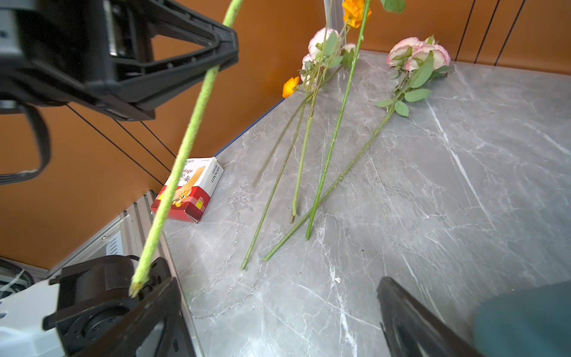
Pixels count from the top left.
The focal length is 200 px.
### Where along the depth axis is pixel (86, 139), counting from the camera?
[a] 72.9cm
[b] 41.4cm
b

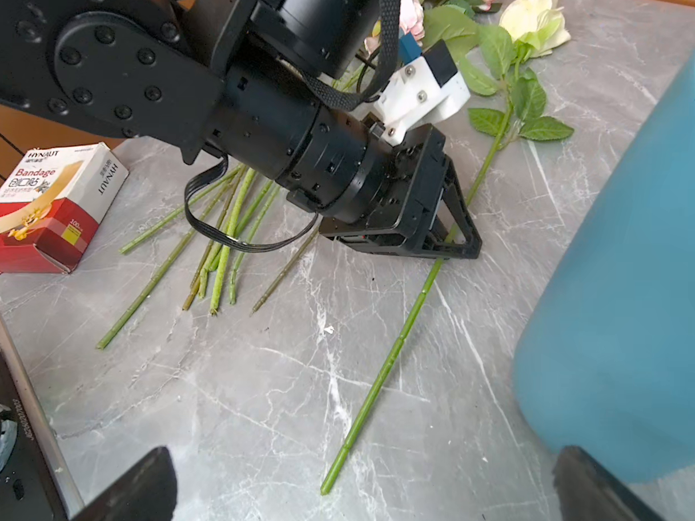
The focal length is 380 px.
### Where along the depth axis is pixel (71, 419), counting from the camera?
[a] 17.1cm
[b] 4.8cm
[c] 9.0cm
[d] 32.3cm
d

